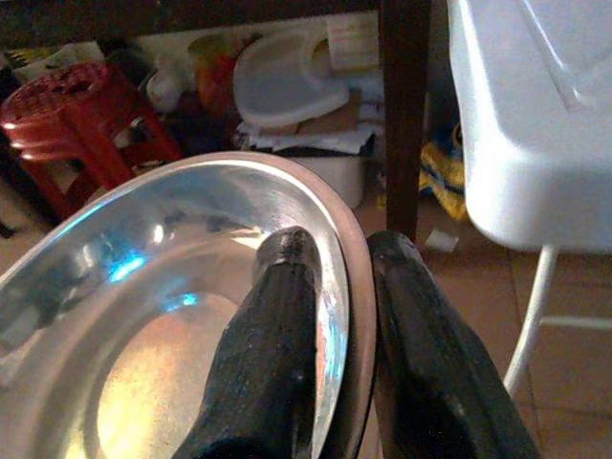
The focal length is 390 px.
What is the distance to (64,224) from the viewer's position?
0.176m

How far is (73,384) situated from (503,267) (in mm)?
870

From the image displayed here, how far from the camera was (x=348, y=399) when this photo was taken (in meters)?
0.071

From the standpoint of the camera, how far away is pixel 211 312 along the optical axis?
0.156 metres

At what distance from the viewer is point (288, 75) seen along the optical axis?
0.999 m

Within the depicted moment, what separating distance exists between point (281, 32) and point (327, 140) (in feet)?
1.360

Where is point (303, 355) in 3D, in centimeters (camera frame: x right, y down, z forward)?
(-0.1, 2.1, 6.3)

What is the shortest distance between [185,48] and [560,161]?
1119 mm

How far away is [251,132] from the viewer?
0.928m

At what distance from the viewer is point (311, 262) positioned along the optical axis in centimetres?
8.5

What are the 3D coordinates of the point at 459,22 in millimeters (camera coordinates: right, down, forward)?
(85, -114, 214)

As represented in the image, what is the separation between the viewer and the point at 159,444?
124 mm

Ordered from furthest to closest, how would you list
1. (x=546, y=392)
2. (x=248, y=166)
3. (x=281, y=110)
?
(x=281, y=110) > (x=546, y=392) > (x=248, y=166)

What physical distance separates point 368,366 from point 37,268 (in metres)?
0.161

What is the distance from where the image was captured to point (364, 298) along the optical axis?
0.083 m

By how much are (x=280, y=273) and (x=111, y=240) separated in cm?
13.0

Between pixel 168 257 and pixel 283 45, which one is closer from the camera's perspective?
pixel 168 257

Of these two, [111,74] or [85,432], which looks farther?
[111,74]

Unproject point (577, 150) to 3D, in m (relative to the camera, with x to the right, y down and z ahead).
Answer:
(0.087, -0.024, 0.124)

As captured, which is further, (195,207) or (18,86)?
(18,86)

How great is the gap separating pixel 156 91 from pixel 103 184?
1.133ft

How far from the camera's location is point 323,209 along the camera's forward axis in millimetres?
114

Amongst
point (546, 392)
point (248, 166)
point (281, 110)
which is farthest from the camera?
point (281, 110)
